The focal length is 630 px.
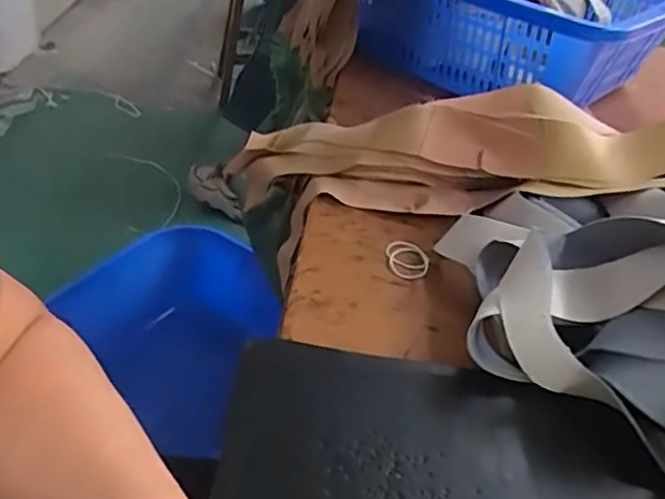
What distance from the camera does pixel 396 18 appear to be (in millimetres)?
863

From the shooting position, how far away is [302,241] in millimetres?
603

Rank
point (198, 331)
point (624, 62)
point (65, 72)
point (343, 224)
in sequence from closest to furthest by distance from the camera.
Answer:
point (343, 224), point (624, 62), point (198, 331), point (65, 72)

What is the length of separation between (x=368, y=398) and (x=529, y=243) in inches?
7.53

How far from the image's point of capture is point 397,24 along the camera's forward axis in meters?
0.872

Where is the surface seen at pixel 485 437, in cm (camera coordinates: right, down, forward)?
(10.5, 12.9, 43.2)

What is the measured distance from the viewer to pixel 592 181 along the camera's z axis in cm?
61.5

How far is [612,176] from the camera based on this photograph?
0.610 meters

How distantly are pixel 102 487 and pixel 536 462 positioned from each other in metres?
0.281

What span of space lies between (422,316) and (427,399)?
10.1 centimetres

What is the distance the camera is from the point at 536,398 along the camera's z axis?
461 millimetres

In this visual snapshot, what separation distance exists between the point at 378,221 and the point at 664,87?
2.163 feet

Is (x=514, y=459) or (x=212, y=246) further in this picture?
(x=212, y=246)

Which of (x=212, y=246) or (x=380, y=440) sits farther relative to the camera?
(x=212, y=246)

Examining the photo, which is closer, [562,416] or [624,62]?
[562,416]

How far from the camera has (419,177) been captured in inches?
26.44

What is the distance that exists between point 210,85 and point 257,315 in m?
1.057

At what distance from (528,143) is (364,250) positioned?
0.197 meters

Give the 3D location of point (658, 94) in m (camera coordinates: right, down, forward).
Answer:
(0.515, -0.246, 1.000)

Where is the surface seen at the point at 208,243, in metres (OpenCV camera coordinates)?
(-0.273, -0.013, 1.385)

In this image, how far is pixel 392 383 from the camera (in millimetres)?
458

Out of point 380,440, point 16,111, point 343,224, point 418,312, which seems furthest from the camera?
point 16,111

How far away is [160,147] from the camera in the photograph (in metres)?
1.891
